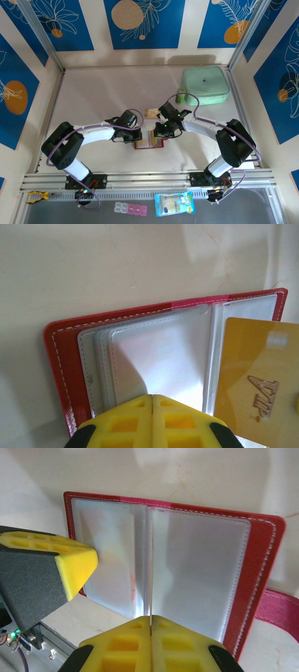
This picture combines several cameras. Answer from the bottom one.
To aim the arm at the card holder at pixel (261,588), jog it 6.0cm to the right and 1.4cm up.
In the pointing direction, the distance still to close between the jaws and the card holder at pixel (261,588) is 1.4cm.
